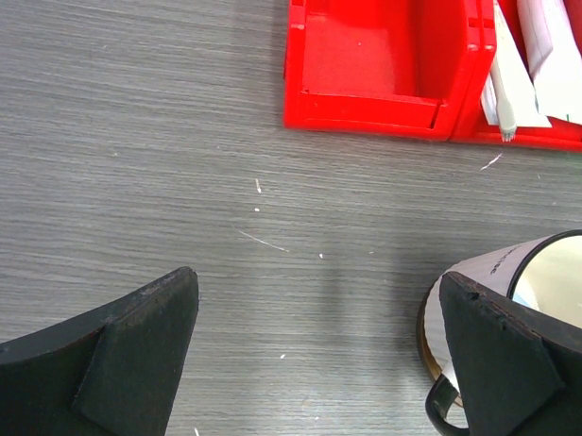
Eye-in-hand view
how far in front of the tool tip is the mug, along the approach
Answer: about 0.036 metres
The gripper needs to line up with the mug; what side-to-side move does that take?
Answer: 0.134 metres to the right
